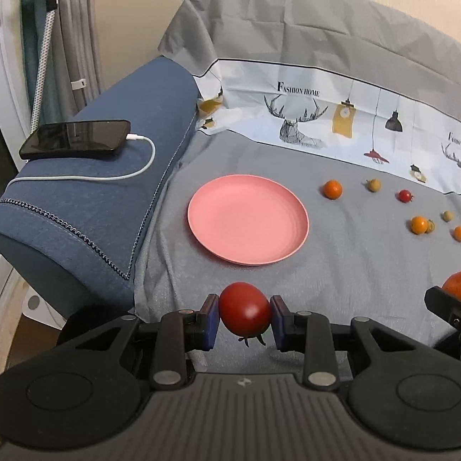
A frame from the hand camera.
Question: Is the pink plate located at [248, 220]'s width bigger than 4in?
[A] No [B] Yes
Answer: B

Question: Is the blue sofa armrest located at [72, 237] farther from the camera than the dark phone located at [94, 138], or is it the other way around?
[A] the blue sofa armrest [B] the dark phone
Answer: B

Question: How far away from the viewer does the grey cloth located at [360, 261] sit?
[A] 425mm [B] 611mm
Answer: A

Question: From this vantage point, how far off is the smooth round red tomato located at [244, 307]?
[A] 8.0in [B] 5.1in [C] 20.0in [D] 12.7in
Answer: B

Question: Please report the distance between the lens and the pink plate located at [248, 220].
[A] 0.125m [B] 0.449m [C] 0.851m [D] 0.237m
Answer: B

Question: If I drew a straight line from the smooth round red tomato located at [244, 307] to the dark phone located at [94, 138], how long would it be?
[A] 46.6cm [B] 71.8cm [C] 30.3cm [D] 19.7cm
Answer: C

